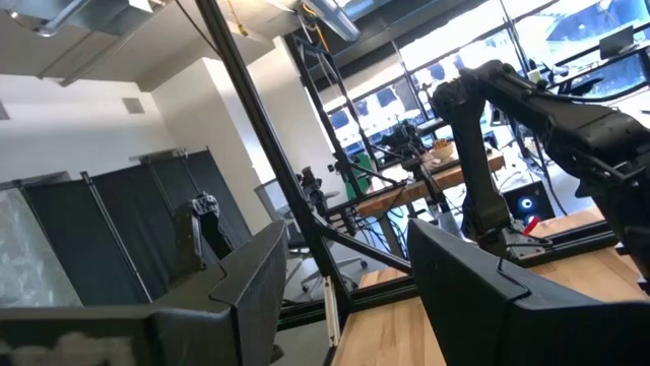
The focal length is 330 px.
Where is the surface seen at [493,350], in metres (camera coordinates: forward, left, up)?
(0.066, -0.034, -0.034)

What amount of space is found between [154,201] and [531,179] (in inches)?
113.85

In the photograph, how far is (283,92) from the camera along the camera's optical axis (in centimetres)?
389.9

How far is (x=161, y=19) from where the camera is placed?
10.697ft

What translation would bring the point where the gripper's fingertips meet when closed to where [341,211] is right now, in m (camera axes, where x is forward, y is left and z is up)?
(1.880, -0.100, -0.171)

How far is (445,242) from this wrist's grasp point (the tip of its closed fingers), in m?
0.030

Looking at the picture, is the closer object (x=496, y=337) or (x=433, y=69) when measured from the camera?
(x=496, y=337)

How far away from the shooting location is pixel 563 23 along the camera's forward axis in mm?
4035

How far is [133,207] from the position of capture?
102.70 inches

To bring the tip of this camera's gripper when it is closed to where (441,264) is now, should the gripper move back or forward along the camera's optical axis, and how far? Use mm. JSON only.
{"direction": "back", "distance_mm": 23}

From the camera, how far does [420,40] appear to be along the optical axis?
454.8cm

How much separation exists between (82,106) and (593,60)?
5656 mm

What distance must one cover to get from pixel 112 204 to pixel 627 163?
9.338 feet

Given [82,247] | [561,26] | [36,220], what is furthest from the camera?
[561,26]

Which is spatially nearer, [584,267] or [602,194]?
[602,194]

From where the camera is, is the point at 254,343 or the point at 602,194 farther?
the point at 602,194

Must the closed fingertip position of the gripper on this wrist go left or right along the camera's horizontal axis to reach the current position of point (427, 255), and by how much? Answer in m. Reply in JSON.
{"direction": "right", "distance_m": 0.019}

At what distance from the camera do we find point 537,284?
6.6 centimetres

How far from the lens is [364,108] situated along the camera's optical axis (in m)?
4.739

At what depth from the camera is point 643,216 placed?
12.97 inches

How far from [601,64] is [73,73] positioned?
566.9 cm

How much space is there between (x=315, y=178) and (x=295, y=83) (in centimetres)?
210.8

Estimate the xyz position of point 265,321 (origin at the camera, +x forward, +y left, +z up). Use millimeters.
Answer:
(76, 13, -33)

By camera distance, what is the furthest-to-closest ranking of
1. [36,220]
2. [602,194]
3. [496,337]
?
[36,220] > [602,194] > [496,337]

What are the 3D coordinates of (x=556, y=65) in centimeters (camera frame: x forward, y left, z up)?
(409.8, -292.0, 143.5)

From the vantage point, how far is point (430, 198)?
170.6 centimetres

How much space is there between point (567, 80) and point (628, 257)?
4.142 metres
